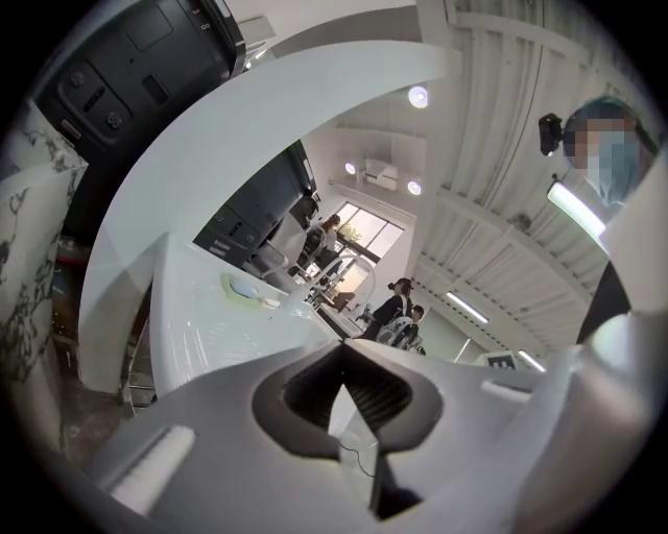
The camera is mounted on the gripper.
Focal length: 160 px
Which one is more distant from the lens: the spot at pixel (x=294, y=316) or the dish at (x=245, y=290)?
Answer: spot at pixel (x=294, y=316)
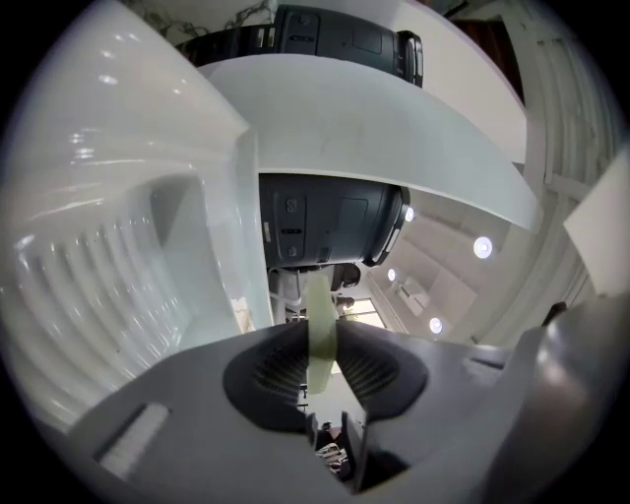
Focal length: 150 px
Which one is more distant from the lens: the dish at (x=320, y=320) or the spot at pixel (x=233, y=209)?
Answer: spot at pixel (x=233, y=209)
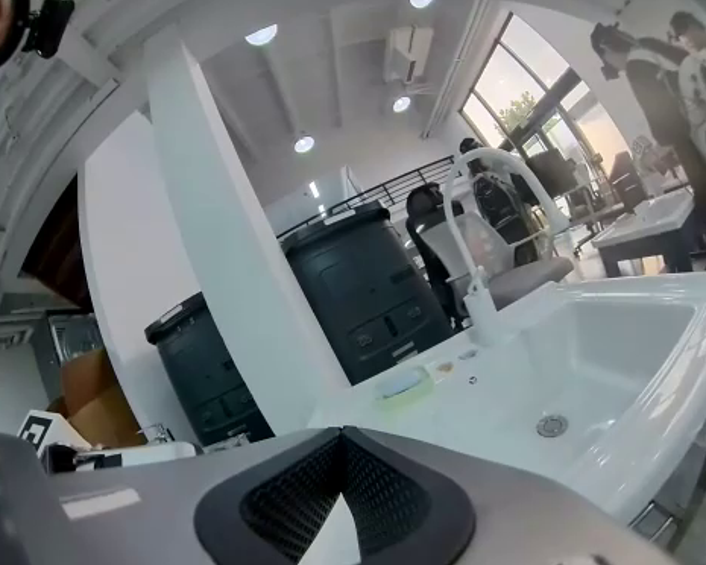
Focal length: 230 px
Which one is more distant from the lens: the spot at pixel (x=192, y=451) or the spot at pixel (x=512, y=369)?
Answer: spot at pixel (x=512, y=369)
